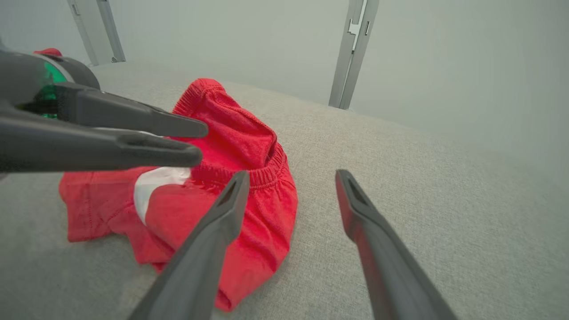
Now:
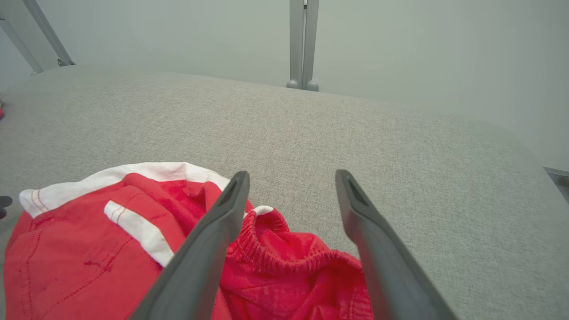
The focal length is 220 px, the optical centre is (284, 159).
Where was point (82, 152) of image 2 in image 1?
hidden
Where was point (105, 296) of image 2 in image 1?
hidden
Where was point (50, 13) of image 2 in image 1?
[116, 14]
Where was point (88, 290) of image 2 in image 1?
hidden
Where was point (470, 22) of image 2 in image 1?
[505, 69]
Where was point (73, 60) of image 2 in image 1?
[126, 59]
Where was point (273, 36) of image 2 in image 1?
[321, 61]
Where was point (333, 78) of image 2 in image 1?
[369, 105]
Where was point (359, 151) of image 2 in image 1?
[421, 161]
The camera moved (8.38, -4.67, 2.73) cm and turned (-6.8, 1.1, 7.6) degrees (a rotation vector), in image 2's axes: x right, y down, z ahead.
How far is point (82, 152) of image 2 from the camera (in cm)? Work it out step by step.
In image 1: hidden, so can't triangulate
Depth ≈ 26.7 cm
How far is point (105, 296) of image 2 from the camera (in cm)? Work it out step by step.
In image 1: hidden, so can't triangulate
Depth ≈ 14.6 cm
